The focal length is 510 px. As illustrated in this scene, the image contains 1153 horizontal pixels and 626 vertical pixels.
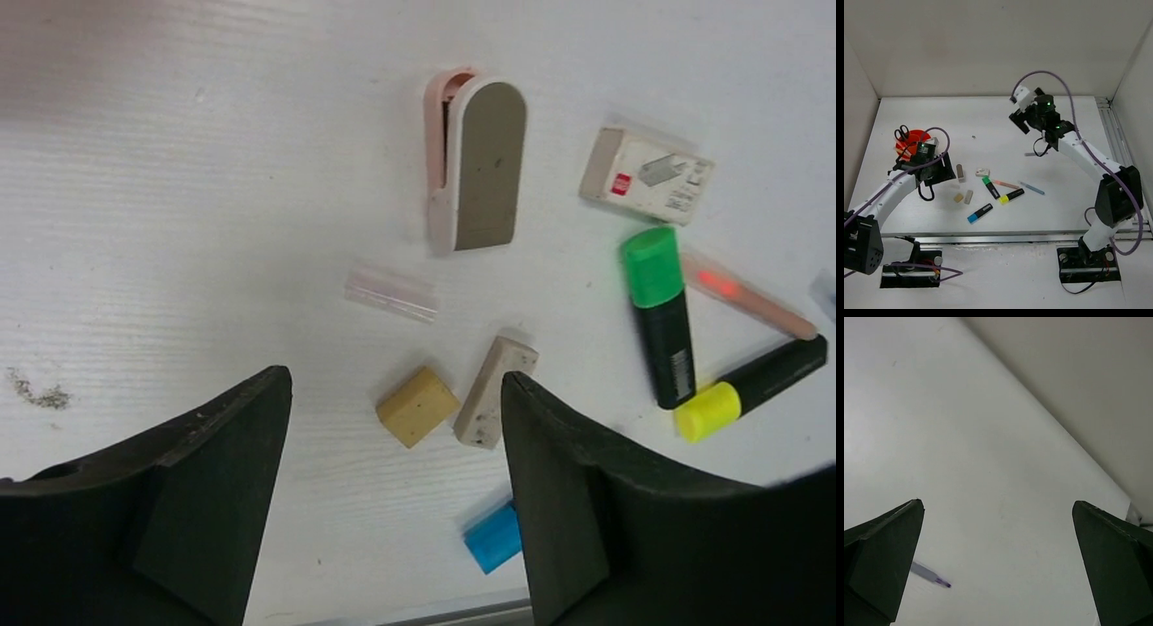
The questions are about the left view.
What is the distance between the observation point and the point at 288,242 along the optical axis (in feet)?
0.646

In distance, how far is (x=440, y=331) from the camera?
231 millimetres

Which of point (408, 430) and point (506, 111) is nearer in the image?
point (506, 111)

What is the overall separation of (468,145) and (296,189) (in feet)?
0.219

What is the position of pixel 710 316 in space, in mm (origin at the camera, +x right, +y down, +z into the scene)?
(160, 1, 280)

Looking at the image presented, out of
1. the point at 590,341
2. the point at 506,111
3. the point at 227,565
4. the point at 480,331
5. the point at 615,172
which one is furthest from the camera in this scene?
the point at 590,341

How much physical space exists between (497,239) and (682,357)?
14.1cm

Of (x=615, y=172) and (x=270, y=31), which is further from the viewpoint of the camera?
(x=615, y=172)

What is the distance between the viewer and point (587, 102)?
0.215 metres

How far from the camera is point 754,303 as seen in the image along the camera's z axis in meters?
0.275

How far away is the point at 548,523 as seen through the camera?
9.7 cm

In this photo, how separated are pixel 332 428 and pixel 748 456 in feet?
0.911

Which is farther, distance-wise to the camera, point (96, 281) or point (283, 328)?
point (283, 328)

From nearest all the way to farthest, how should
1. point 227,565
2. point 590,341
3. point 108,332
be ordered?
point 227,565 < point 108,332 < point 590,341

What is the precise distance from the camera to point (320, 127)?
0.187 m

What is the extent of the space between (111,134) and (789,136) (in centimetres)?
30.1

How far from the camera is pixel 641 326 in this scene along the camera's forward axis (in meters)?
0.258

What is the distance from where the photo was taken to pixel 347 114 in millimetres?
188

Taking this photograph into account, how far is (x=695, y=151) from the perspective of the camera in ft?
0.789

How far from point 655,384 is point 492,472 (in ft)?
0.329

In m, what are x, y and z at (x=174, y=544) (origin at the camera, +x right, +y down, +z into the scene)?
(-0.038, 0.036, 0.079)

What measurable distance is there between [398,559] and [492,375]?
11.7 cm

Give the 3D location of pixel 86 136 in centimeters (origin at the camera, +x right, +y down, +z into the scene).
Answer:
(-10.9, -5.8, 16.5)
